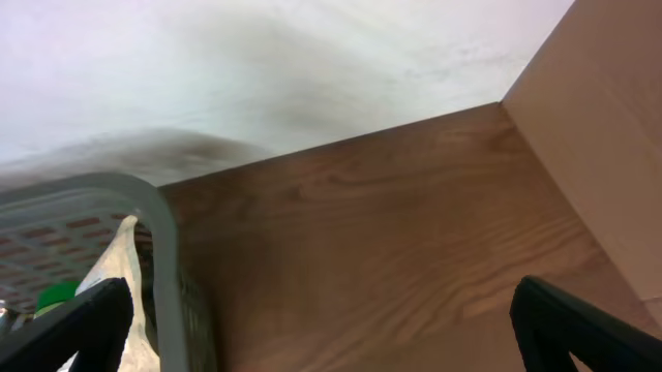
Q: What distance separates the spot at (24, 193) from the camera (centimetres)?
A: Estimated at 27.1 cm.
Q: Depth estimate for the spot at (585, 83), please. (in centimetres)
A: The depth is 50.7 cm.
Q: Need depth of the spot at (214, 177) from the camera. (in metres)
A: 0.594 m or so.
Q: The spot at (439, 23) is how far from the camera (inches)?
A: Approximately 17.8 in.
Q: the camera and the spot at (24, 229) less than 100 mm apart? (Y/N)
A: N.
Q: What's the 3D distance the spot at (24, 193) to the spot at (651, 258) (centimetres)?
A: Around 75.2 cm, point to point.
